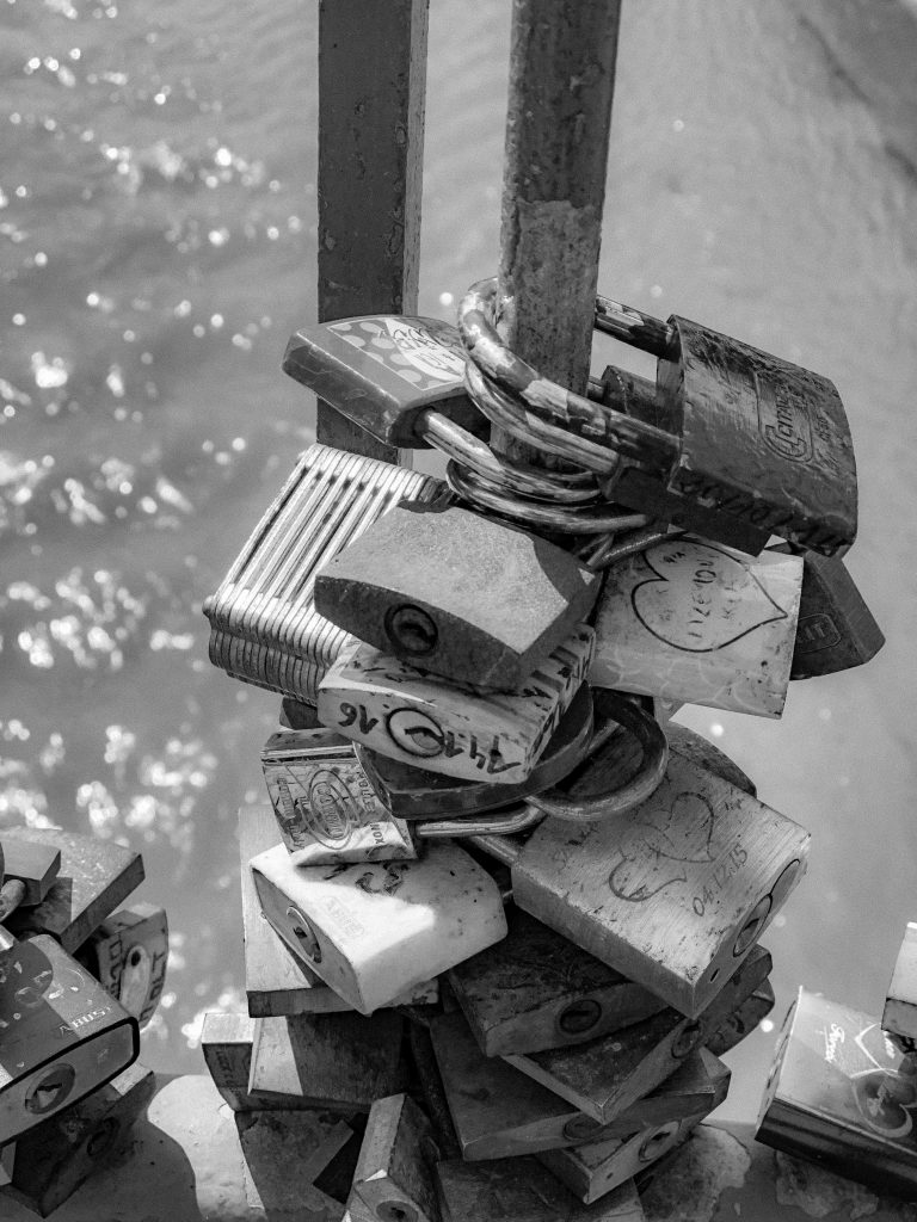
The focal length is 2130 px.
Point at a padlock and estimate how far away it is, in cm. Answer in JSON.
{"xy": [697, 426], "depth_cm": 40.8}
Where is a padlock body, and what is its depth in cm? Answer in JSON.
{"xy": [666, 881], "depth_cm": 45.0}
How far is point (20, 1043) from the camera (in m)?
0.47
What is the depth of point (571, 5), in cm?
36.9
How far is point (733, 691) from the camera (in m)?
0.44
